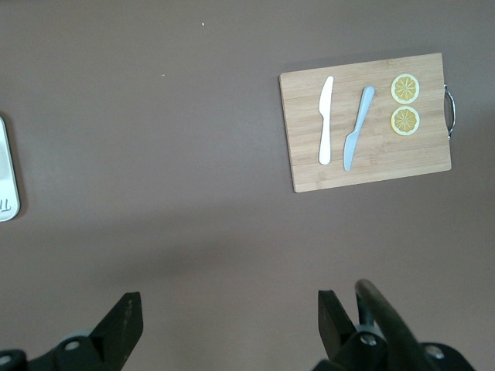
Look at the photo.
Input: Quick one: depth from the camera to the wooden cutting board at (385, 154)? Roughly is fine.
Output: It's roughly 60cm from the lens.
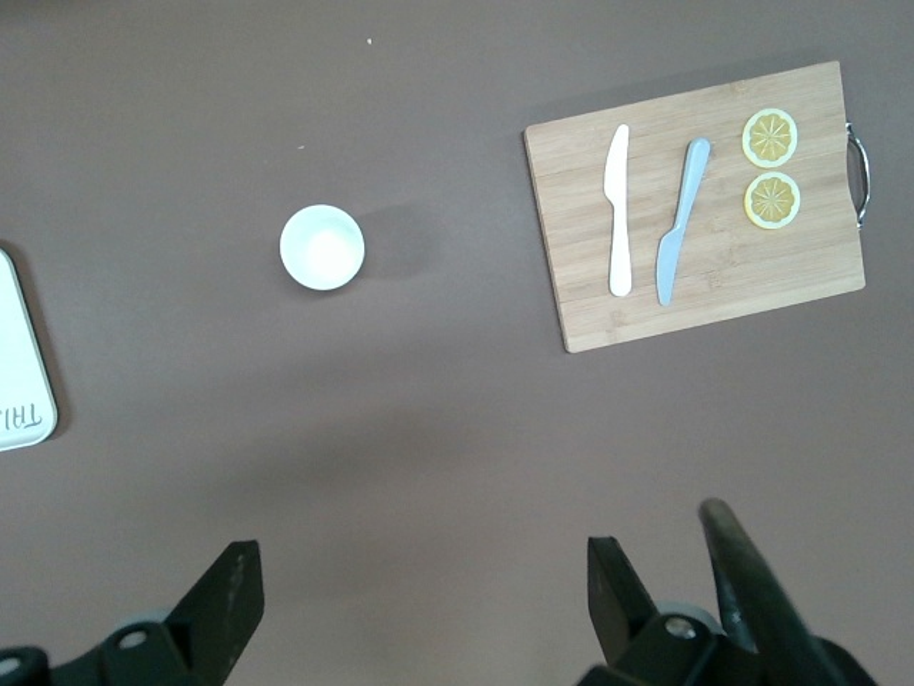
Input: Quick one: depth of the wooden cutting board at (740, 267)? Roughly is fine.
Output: It's roughly 58cm from the lens.
